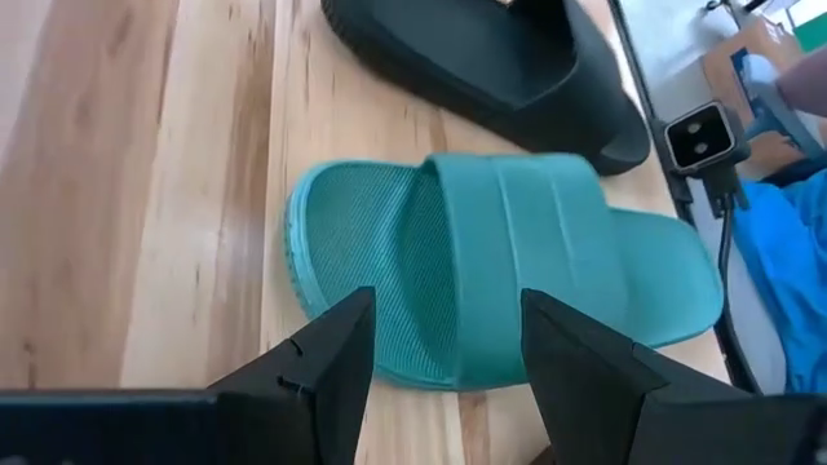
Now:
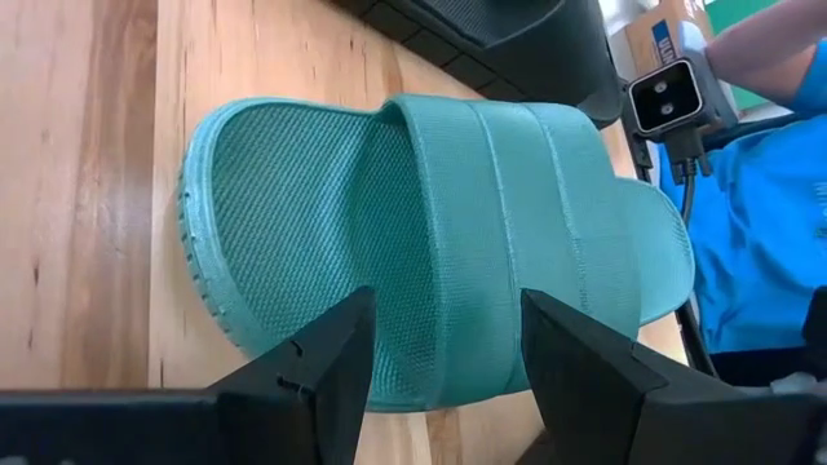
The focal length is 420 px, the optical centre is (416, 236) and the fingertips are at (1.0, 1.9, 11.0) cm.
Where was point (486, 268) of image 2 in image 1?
[496, 280]
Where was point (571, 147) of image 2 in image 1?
[571, 189]
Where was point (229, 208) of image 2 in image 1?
[316, 234]
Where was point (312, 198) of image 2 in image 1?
[372, 230]
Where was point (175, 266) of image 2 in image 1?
[278, 274]
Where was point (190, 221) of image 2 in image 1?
[291, 242]
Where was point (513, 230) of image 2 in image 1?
[519, 252]
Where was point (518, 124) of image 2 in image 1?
[526, 172]
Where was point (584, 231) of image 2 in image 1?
[580, 254]
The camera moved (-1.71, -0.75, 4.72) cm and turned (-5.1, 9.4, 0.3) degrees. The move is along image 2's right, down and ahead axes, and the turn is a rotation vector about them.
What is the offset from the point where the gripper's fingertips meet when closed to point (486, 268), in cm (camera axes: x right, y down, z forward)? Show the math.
Same point in image 1: (496, 280)
Lens distortion: small
Corrected for the turn = (496, 280) rotated by (5.1, -9.4, -0.3) degrees = (426, 242)
Parallax in x = 426 - 486 = -60 px
Pixels from centre = 426 - 416 = 10 px
Depth = (focal length * move right - pixels from centre * move ahead) / parallax = (420 * (-1.71) - 10 * 4.72) / (-60) = (-718.2 - 47.2) / (-60) = -765.4 / (-60) = 12.8 cm
Right of the camera = (x - centre x) * depth / focal length = (486 - 416) * 12.8 / 420 = 2.1 cm
Down from the camera = (y - centre y) * depth / focal length = (268 - 236) * 12.8 / 420 = 1.0 cm
From the fingertips = (right, down, depth) - fingertips = (2.1, 1.0, 12.8) - (1.0, 1.9, 11.0) = (1.1, -0.9, 1.8) cm
Is that point where the fingertips would close? no
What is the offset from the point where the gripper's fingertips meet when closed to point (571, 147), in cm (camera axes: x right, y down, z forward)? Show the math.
Same point in image 1: (571, 189)
Lens distortion: small
Corrected for the turn = (571, 189) rotated by (5.1, -9.4, -0.3) degrees = (498, 153)
Parallax in x = 498 - 571 = -73 px
Pixels from centre = 498 - 416 = 82 px
Depth = (focal length * move right - pixels from centre * move ahead) / parallax = (420 * (-1.71) - 82 * 4.72) / (-73) = (-718.2 - 387.04) / (-73) = -1105.24 / (-73) = 15.1 cm
Right of the camera = (x - centre x) * depth / focal length = (571 - 416) * 15.1 / 420 = 5.6 cm
Down from the camera = (y - centre y) * depth / focal length = (147 - 236) * 15.1 / 420 = -3.2 cm
From the fingertips = (right, down, depth) - fingertips = (5.6, -3.2, 15.1) - (1.0, 1.9, 11.0) = (4.6, -5.1, 4.1) cm
Is that point where the fingertips would close? no
